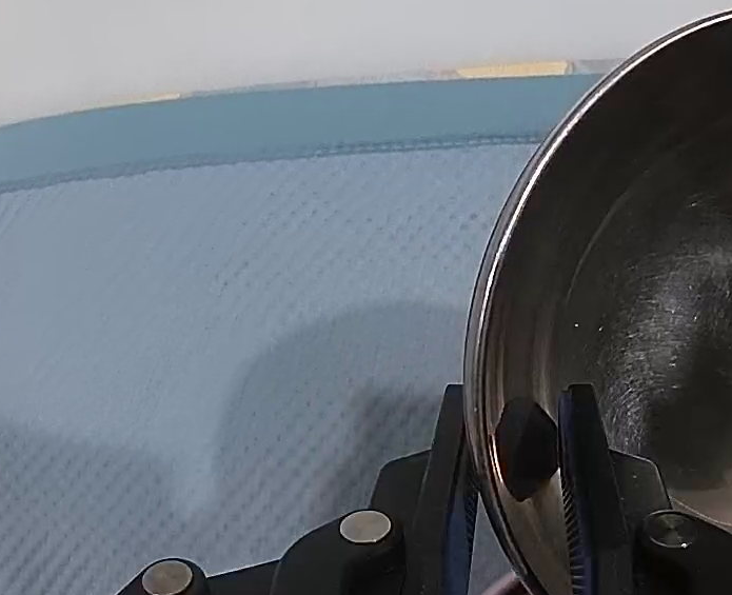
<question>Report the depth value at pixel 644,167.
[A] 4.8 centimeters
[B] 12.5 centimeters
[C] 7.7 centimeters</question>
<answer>[B]</answer>
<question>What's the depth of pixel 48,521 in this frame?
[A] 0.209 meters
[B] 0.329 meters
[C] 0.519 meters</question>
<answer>[A]</answer>
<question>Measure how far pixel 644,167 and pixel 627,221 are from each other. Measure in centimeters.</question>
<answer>1.3 centimeters.</answer>
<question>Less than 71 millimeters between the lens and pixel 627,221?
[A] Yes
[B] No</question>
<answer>[B]</answer>
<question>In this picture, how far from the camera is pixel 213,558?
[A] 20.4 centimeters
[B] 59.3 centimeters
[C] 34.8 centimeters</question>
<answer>[A]</answer>
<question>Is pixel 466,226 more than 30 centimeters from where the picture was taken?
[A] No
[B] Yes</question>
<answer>[A]</answer>
